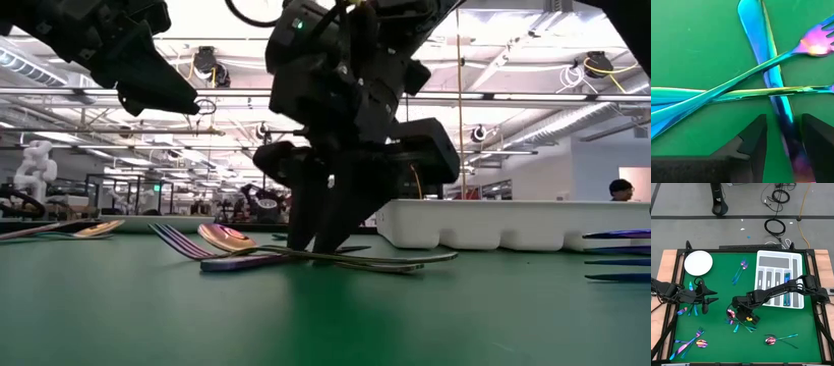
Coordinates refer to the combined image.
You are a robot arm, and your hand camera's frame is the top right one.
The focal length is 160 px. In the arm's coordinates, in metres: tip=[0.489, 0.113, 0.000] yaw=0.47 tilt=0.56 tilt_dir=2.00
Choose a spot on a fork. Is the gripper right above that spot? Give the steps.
Fork: pixel (756, 68)
Spot straight below the gripper: (783, 120)
Gap right in the image ≈ -0.017 m
Gap up in the image ≈ 0.031 m
Image right, in the arm's axes = (cos(yaw), sin(yaw)) = (cos(0.47), sin(0.47)) = (0.892, 0.453)
Image up, in the arm's axes = (-sin(yaw), cos(yaw)) = (-0.453, 0.892)
Move = gap right × image right + gap up × image up = -0.017 × (0.892, 0.453) + 0.031 × (-0.453, 0.892) = (-0.029, 0.020) m
Goal = tip + move = (0.489, 0.113) + (-0.029, 0.020) = (0.460, 0.133) m
Distance to move = √((-0.029)² + 0.020²) = 0.035 m
Lined up (within 0.02 m)? 0.035 ≥ 0.02, so no
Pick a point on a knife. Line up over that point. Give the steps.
Knife: pixel (769, 76)
Spot straight below the gripper: (783, 120)
Gap right in the image ≈ -0.010 m
Gap up in the image ≈ 0.027 m
Image right, in the arm's axes = (cos(yaw), sin(yaw)) = (cos(0.47), sin(0.47)) = (0.892, 0.453)
Image up, in the arm's axes = (-sin(yaw), cos(yaw)) = (-0.453, 0.892)
Move = gap right × image right + gap up × image up = -0.010 × (0.892, 0.453) + 0.027 × (-0.453, 0.892) = (-0.021, 0.020) m
Goal = tip + move = (0.489, 0.113) + (-0.021, 0.020) = (0.468, 0.133) m
Distance to move = √((-0.021)² + 0.020²) = 0.029 m
Lined up before moving (within 0.02 m)? 0.029 ≥ 0.02, so no
